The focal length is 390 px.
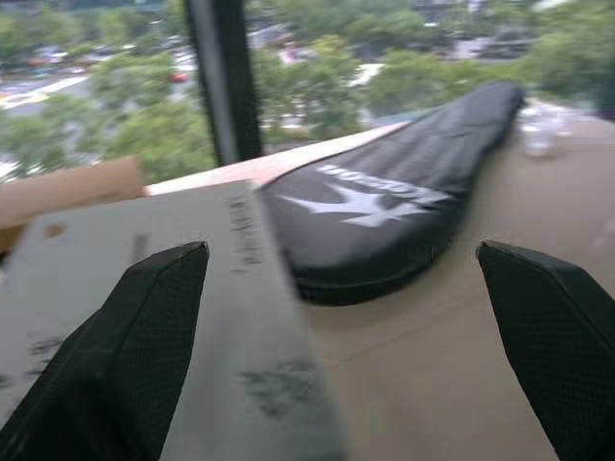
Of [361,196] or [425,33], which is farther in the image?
[425,33]

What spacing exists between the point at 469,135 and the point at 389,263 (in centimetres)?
18.0

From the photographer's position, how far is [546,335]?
0.07m

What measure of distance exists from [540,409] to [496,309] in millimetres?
26

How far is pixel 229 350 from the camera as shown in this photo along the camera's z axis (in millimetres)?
111

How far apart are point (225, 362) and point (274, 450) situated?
0.03 metres

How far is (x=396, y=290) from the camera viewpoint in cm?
26.8

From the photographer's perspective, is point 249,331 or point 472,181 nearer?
point 249,331

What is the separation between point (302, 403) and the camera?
99 mm

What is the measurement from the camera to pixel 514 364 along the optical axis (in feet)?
0.28

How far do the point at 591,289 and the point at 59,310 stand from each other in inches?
6.08

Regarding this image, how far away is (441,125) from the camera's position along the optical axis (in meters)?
0.40

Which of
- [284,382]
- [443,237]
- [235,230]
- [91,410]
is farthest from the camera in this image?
[443,237]

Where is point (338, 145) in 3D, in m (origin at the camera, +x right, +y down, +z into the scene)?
(0.037, -0.101, 0.462)

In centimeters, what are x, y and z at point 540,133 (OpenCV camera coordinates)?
(26.6, -11.2, 43.8)

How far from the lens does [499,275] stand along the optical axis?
93 millimetres

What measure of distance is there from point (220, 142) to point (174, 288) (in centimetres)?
69.1

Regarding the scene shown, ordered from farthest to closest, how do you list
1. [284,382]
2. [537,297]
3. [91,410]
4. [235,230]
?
1. [235,230]
2. [284,382]
3. [537,297]
4. [91,410]

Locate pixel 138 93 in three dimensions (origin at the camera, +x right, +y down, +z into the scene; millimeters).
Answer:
(-358, -292, 819)

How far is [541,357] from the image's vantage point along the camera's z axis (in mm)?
75

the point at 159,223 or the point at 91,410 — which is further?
the point at 159,223

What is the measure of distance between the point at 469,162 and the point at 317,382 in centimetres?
29.3

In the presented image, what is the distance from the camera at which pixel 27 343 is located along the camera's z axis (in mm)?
124
